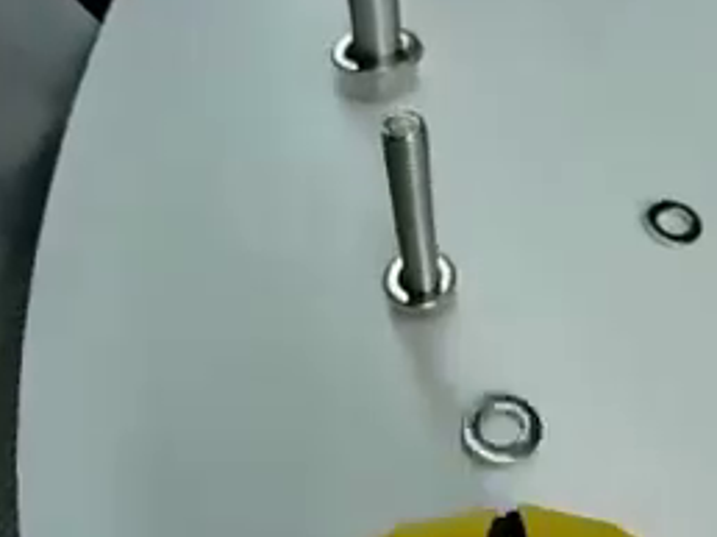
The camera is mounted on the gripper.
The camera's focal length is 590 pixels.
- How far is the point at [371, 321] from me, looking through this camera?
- Approx. 6.5 in
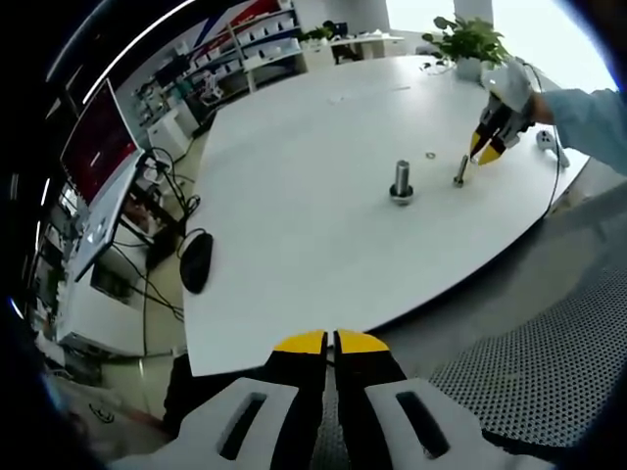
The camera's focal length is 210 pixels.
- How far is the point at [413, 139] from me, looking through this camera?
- Approx. 14.7 in
